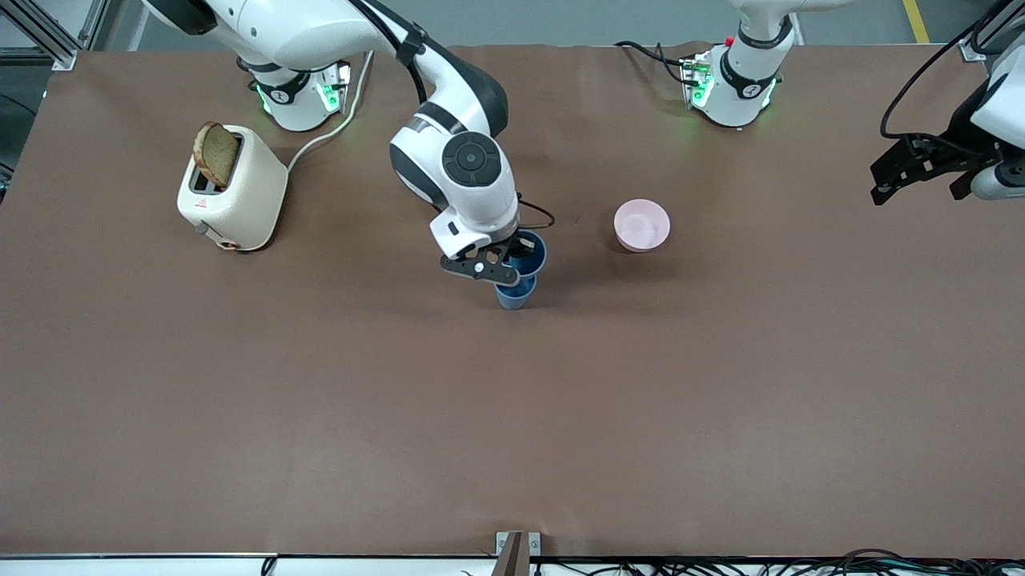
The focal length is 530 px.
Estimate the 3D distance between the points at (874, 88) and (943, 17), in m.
1.782
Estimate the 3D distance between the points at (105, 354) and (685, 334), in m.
1.216
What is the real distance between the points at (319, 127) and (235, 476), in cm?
81.4
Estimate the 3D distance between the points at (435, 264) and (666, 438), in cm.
60.2
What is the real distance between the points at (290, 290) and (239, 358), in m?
0.173
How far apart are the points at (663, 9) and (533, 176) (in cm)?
177.3
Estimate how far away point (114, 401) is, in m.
1.073
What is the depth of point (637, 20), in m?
2.484
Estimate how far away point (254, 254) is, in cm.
118.7
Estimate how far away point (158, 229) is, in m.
1.212
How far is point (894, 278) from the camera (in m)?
1.138
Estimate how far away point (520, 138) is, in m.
1.265
